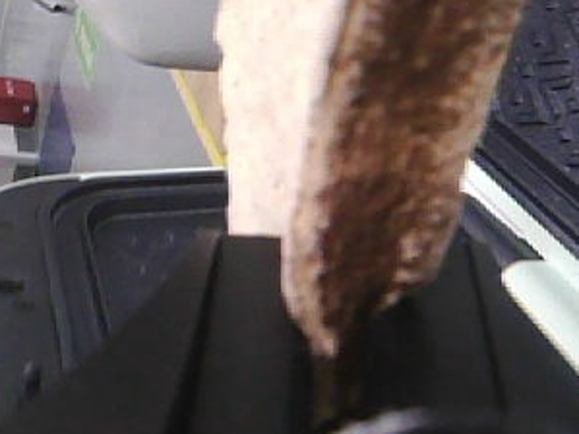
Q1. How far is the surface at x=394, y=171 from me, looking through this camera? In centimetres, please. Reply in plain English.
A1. The surface at x=394, y=171 appears at a camera distance of 8.8 cm.

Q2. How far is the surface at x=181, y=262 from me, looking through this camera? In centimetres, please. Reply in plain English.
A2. The surface at x=181, y=262 appears at a camera distance of 10.5 cm.

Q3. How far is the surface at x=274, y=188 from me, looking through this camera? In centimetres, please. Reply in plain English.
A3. The surface at x=274, y=188 appears at a camera distance of 11.6 cm.

